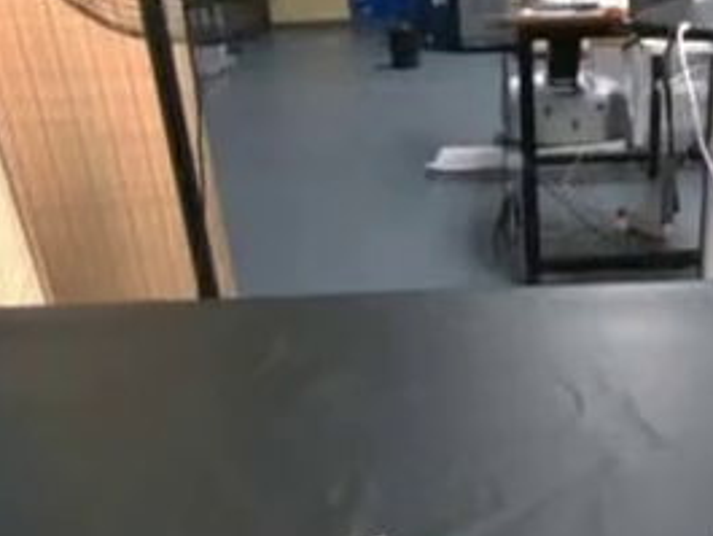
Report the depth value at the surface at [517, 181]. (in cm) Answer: 348.0 centimetres.
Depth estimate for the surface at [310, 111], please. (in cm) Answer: 482.5 centimetres.
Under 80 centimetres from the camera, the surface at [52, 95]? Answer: No.
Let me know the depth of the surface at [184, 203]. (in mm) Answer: 1582 millimetres.
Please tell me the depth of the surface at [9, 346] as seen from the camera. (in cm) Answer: 63.2 centimetres.
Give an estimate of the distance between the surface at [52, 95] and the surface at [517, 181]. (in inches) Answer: 76.8 inches.
